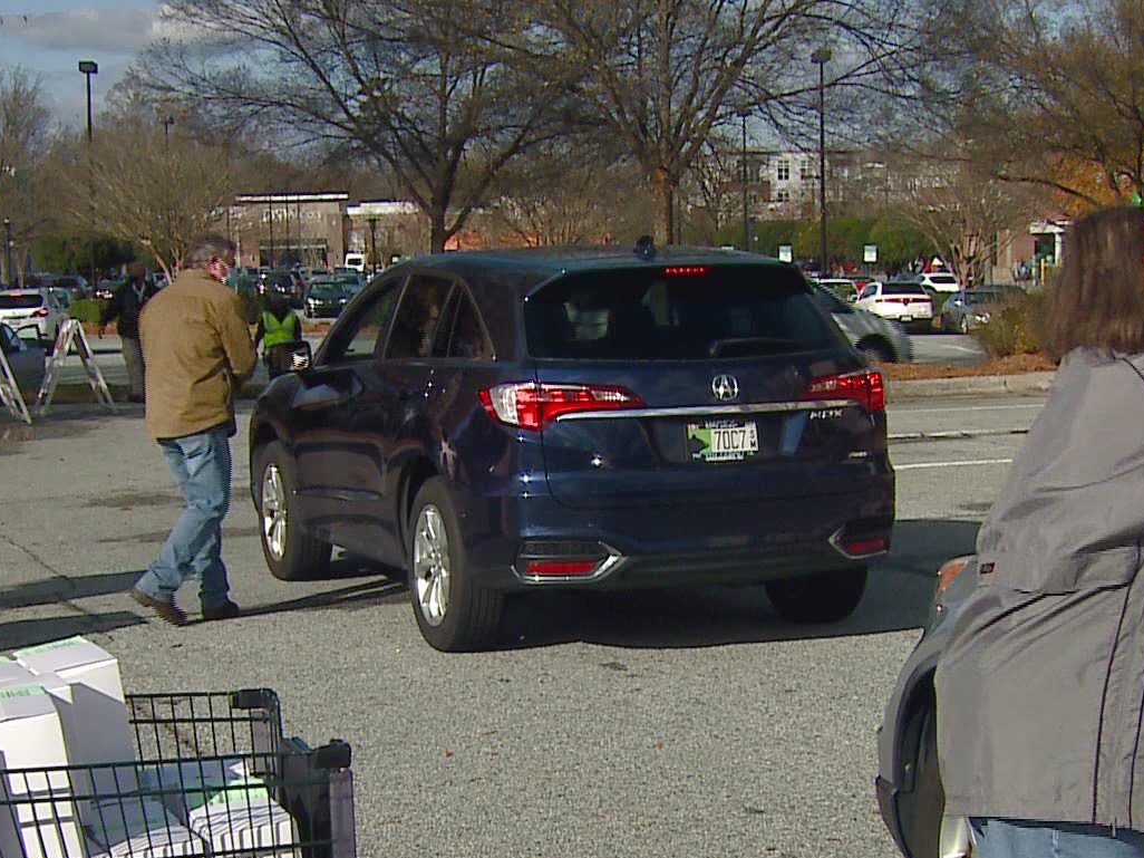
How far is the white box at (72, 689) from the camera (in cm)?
356.4
